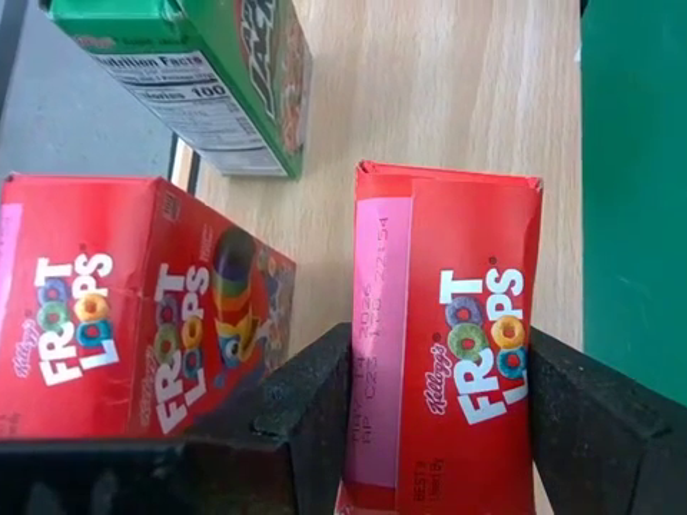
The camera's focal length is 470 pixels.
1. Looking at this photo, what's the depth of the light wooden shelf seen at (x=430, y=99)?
23.6 centimeters
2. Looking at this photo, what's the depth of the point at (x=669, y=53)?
26.2 centimeters
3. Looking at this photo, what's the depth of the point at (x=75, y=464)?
3.7 centimeters
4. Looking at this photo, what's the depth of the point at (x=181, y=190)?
12.9 centimeters
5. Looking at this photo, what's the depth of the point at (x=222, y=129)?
18.7 centimeters
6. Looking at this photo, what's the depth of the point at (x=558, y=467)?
7.8 centimeters
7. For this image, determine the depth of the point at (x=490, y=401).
8.4 centimeters
